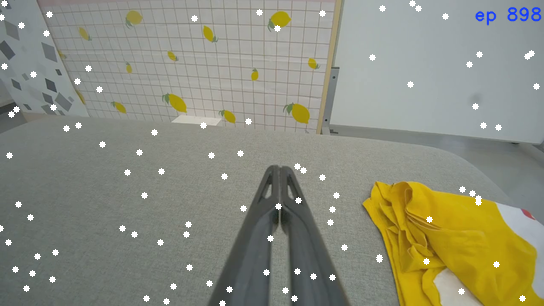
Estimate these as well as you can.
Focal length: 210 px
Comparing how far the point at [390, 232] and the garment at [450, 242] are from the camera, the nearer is the garment at [450, 242].
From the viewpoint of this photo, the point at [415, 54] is 89.4 centimeters away.
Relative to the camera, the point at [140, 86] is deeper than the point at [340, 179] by 66.6 centimeters.
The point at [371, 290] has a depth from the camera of 19.5 centimeters.
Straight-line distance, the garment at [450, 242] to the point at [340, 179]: 15.1 centimeters.
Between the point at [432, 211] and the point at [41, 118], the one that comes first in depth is the point at [432, 211].
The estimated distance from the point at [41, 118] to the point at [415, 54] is 133.2 centimeters.
